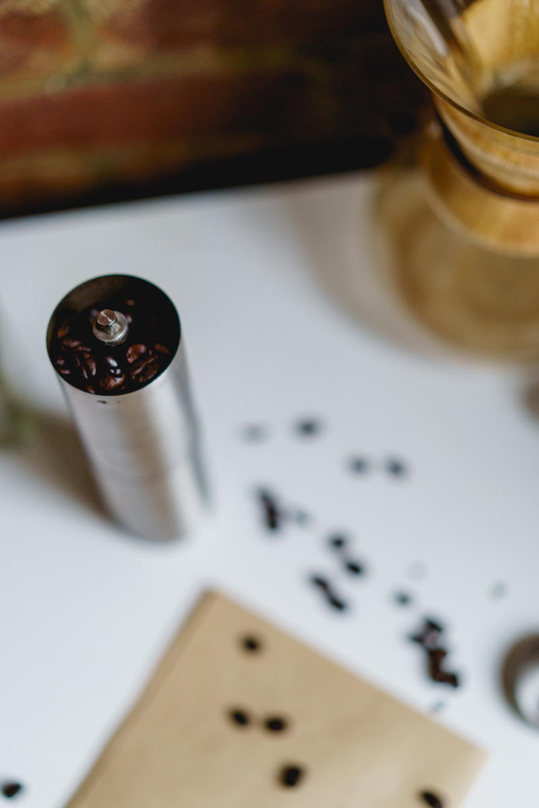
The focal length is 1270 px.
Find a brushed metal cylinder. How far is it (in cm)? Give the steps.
Position in the image: (141, 432)
Edges: (98, 279), (170, 536)
Span in the image = √((170 − 98)² + (536 − 279)²) = 267 px
Real span ≈ 10.3 cm
Depth = focal length × real span / span in the image = 1270 × 10.3 / 267 = 49.0 cm
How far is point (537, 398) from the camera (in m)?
0.589
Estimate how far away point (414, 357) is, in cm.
60.1
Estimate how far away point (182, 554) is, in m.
0.563
